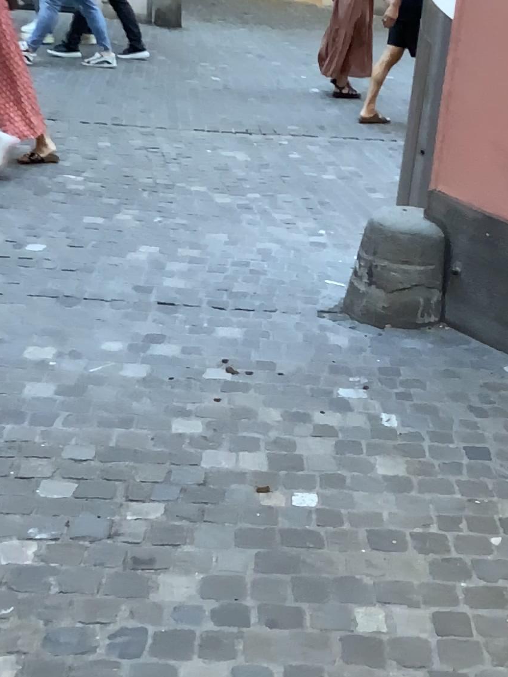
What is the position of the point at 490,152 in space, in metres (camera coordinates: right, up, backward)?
(0.85, 0.67, -3.39)

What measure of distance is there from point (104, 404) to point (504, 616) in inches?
54.6

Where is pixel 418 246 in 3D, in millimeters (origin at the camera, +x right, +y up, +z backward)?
(639, 354, -3665)

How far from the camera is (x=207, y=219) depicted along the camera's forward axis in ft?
15.8

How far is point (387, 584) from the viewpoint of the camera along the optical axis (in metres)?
2.12

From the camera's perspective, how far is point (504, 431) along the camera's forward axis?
9.47ft

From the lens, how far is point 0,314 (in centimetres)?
355

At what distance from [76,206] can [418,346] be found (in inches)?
83.7

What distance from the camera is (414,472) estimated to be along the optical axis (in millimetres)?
2618

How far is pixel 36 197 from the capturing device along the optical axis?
4.95 m

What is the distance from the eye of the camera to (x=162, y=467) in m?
2.56

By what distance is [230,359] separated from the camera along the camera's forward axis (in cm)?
330

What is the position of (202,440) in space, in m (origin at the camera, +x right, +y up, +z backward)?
(-0.14, -0.29, -2.72)

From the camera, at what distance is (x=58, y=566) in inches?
83.5
